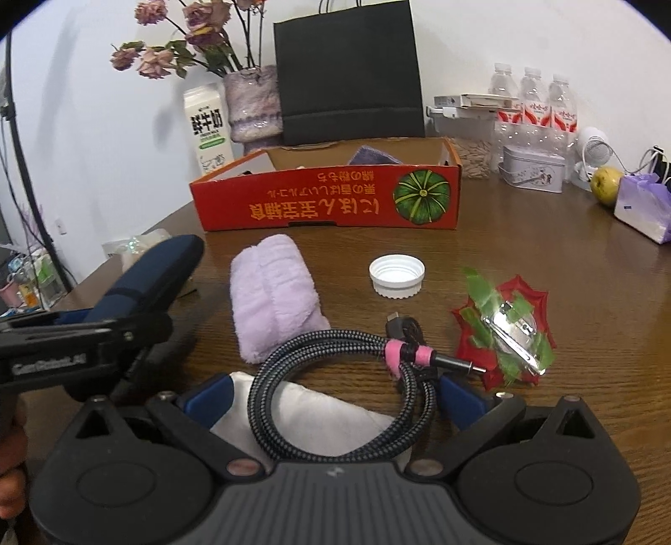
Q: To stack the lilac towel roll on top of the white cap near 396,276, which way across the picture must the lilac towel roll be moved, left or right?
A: Right.
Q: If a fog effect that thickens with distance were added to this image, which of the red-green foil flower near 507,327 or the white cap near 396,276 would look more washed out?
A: The white cap.
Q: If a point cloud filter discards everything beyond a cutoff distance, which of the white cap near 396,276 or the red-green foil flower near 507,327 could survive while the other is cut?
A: The red-green foil flower.
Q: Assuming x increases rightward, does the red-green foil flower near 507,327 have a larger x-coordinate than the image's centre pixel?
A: Yes.
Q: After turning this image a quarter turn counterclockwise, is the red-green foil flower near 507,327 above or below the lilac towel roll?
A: Above.
